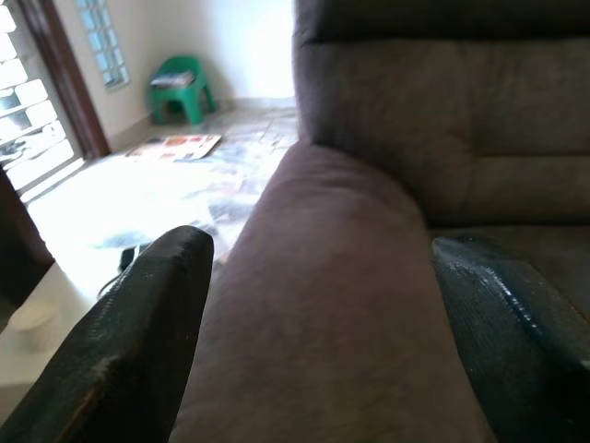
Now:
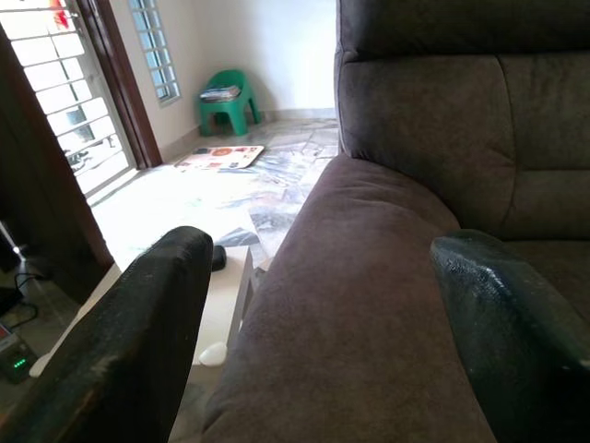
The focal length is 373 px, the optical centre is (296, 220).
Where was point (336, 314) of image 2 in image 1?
[299, 309]
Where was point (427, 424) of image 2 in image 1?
[398, 422]
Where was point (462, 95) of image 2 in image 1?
[422, 80]
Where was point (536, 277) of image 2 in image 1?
on the gripper
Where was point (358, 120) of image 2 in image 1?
[317, 105]
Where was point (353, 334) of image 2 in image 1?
[318, 330]
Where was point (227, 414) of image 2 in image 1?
[180, 428]
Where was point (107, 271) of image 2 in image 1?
[46, 271]
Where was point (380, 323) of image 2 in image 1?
[346, 317]
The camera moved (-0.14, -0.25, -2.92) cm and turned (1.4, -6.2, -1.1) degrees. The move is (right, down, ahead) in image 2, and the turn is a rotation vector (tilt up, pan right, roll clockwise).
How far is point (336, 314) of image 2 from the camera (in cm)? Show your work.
Match in image 1: (299, 309)
Lens distortion: small
Without the rotation = (299, 309) rotated by (-1.4, 6.2, 1.1) degrees = (338, 320)
Parallax in y = 320 - 314 = 6 px, too small to triangulate
Estimated depth ≈ 35.7 cm
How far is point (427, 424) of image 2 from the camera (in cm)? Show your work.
Match in image 1: (398, 422)
Lens distortion: small
Without the rotation = (398, 422) rotated by (-1.4, 6.2, 1.1) degrees = (440, 444)
Parallax in y = 444 - 424 = 20 px
Pixels from centre = 444 - 220 = 224 px
Depth = (focal length * move down - pixels from centre * move ahead) / parallax = (373 * (-0.25) - 224 * (-2.92)) / 20 = (-93.25 - (-654.08)) / 20 = 560.83 / 20 = 28.0 cm
